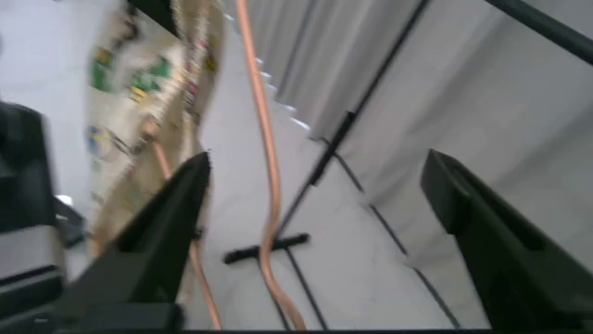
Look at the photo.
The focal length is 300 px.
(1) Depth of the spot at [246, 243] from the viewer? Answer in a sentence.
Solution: The distance from the camera to the spot at [246, 243] comes out to 1.28 meters.
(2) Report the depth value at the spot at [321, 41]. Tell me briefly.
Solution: The camera depth at the spot at [321, 41] is 1.69 meters.
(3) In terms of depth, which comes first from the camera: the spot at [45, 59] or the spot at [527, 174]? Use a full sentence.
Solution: The nearer to the camera, of the spot at [45, 59] and the spot at [527, 174], is the spot at [527, 174].
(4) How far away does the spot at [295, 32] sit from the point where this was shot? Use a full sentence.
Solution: From the lens, the spot at [295, 32] is about 1.85 meters away.
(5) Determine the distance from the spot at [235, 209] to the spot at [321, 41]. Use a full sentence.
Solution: Going straight from the spot at [235, 209] to the spot at [321, 41] covers 1.04 meters.
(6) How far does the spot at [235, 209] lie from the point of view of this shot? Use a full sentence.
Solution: The camera sees the spot at [235, 209] at a depth of 1.38 meters.
